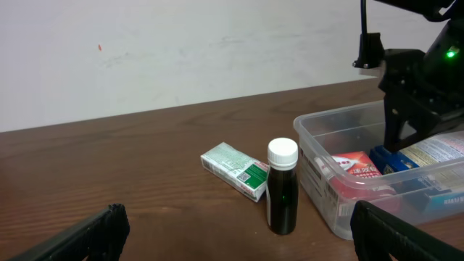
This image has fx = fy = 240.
When adding a border on one side to centre the container seen at [341, 130], which side is left without a border, right or left?
=> left
If the goal is to get the container seen at [341, 130] farther from the photo's vertical midline, should I tap its right or left side?
=> left
